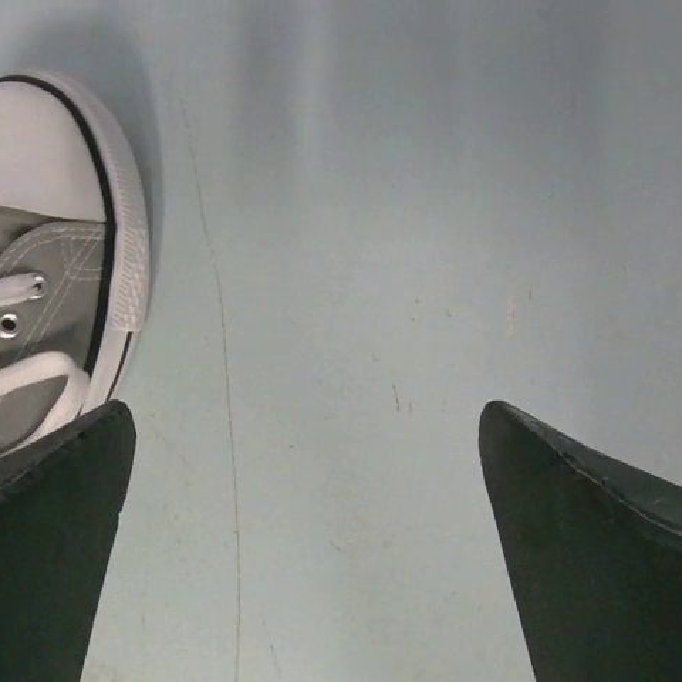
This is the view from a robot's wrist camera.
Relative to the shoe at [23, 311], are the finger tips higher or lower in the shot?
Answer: lower
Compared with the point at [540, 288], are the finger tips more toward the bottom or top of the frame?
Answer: bottom
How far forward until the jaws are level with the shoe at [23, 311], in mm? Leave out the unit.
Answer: 68
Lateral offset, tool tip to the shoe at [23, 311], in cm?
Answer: 10.2 to the left
